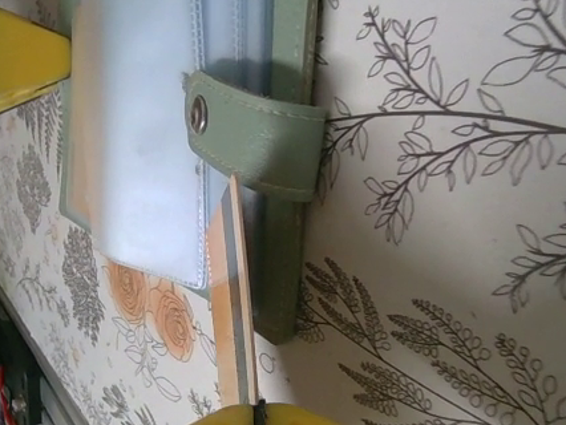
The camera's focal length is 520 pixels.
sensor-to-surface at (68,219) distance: 27.0 cm
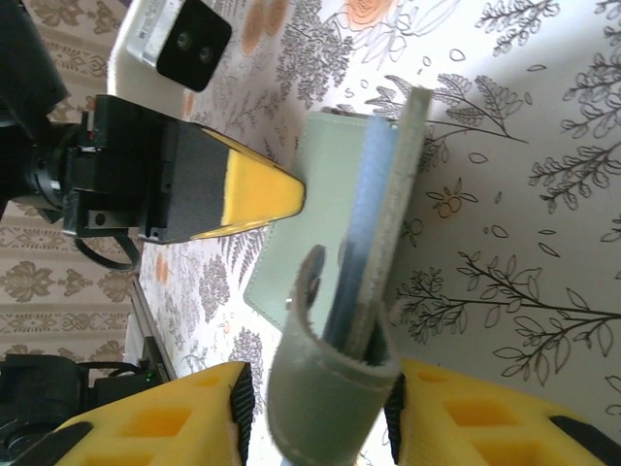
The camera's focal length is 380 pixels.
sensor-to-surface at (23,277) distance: 59.4 cm
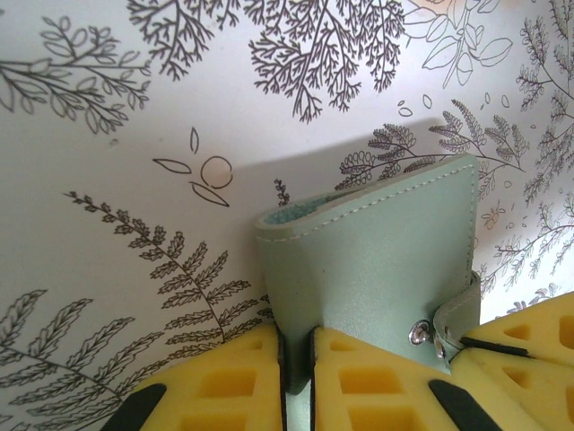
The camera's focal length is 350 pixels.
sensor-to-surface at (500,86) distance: 13.0 cm
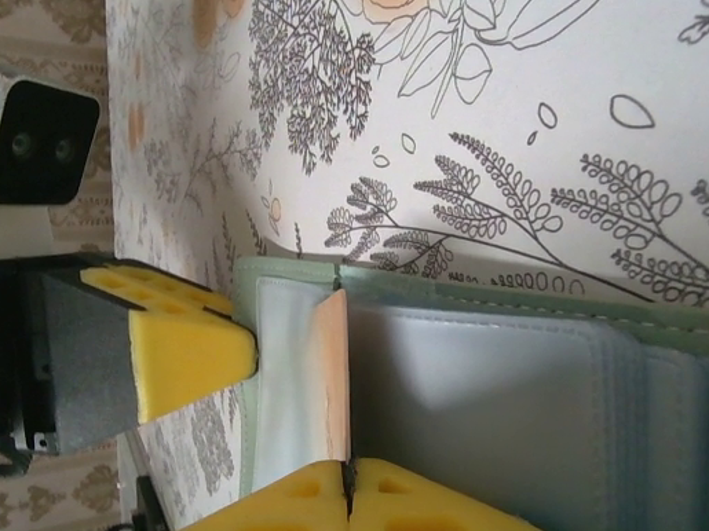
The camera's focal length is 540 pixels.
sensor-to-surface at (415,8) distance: 10.6 cm
